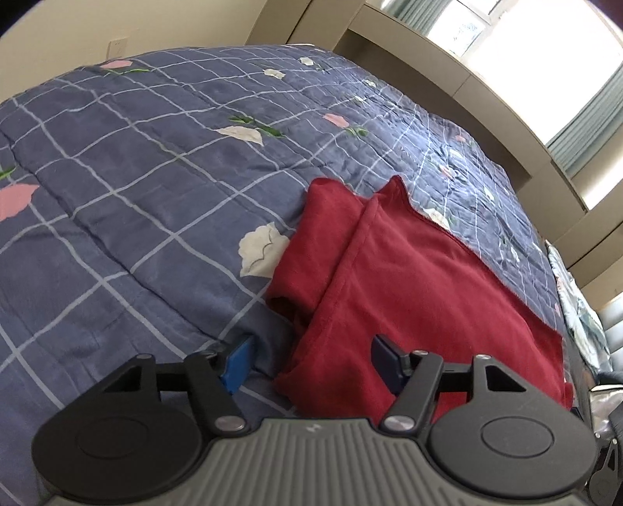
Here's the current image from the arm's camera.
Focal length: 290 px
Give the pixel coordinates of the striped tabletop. I don't see any striped tabletop in this image.
Would you say the spot at pixel (125,285) is behind the spot at pixel (379,41), depth-wise, from the camera's view? (Y/N) N
Where in the image do you see a dark red garment, and how far from the camera (in inches)? (409,280), 9 inches
Work out how far the spot at pixel (289,91) is from the camera's viewpoint. A rough figure will do. Reply in plain English. The spot at pixel (289,91) sits about 16 inches away.
